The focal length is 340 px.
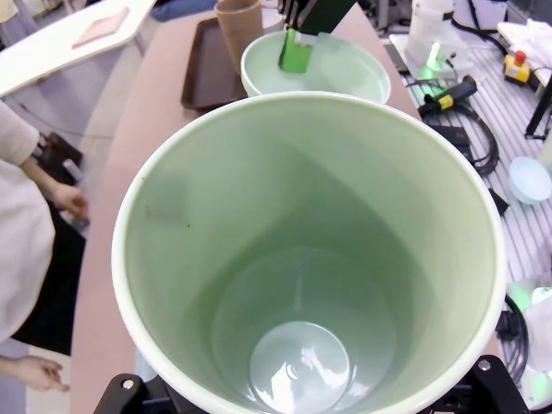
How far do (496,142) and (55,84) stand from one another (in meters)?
3.32

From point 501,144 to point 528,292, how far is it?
38.3 centimetres

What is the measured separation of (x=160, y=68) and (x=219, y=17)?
27.9 centimetres

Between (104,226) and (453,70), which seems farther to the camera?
(453,70)

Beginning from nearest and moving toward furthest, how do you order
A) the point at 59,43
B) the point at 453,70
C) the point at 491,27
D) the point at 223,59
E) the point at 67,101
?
the point at 223,59 → the point at 453,70 → the point at 59,43 → the point at 491,27 → the point at 67,101

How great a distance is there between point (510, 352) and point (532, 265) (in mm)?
199

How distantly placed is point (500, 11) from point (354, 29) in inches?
73.24

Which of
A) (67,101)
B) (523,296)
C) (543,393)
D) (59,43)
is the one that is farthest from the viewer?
(67,101)

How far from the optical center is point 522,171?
1.911ft

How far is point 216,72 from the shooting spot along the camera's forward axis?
27.35 inches

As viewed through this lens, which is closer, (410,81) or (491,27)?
(410,81)

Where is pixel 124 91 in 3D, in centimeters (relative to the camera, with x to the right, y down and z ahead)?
(-113.3, -86.3, 223.7)

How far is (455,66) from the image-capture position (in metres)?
0.80

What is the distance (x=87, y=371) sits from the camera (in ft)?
1.27

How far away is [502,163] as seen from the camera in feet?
2.16

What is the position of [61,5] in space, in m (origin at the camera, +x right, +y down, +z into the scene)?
(-3.425, -3.211, 3.858)

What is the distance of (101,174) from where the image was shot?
1819 millimetres

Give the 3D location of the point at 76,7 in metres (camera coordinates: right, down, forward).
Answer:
(-2.441, -2.424, 3.061)

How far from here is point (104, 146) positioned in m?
1.94

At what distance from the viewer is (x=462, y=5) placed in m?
1.70

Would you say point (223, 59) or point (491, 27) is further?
point (491, 27)

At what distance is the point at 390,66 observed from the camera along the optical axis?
0.65 meters

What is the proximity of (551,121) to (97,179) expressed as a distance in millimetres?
2133
